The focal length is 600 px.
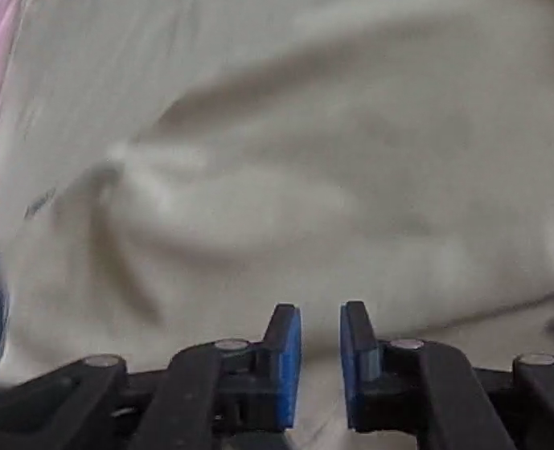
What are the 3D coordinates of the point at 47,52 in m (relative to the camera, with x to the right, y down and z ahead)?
(-0.178, -0.128, 0.421)

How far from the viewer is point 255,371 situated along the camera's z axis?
0.102m

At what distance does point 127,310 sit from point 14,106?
26.0cm

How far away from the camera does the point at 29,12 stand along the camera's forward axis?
19.33 inches

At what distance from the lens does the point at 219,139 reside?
241 mm

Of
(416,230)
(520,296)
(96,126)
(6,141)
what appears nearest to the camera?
(520,296)

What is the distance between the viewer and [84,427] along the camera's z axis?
0.074m

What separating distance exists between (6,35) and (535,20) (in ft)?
1.658

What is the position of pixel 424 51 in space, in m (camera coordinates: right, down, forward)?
(0.049, -0.058, 0.190)

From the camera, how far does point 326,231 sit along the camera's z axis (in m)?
0.195

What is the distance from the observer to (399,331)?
6.61 inches

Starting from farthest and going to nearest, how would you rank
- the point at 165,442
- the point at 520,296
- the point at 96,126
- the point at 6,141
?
1. the point at 6,141
2. the point at 96,126
3. the point at 520,296
4. the point at 165,442

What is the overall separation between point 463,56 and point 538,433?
5.35 inches

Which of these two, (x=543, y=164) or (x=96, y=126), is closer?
(x=543, y=164)

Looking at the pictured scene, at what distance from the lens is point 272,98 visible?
8.97 inches

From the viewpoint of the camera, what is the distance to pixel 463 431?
6.9 cm

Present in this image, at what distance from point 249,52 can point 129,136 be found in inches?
3.42

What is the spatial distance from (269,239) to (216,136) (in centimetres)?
5.8

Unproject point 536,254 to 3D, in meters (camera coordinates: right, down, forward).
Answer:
(0.068, 0.009, 0.148)

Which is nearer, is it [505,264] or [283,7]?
[505,264]

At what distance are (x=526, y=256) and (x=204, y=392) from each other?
0.335 feet

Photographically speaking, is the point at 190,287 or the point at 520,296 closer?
the point at 520,296

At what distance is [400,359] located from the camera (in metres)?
0.100
